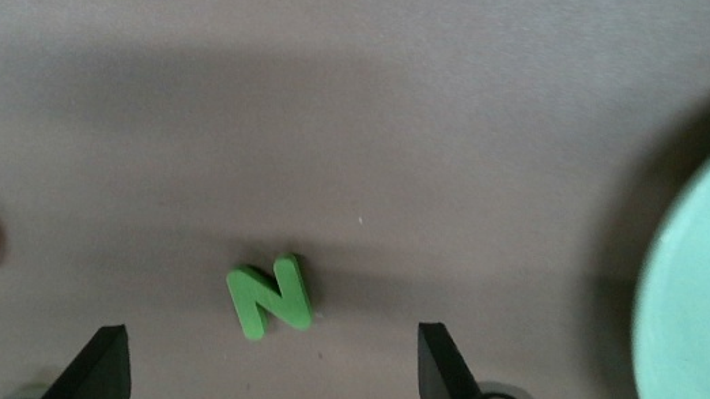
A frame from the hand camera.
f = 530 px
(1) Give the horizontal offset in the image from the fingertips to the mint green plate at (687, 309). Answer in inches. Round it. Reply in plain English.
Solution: The side-to-side move that centers the gripper on the mint green plate at (687, 309) is 6 inches right.
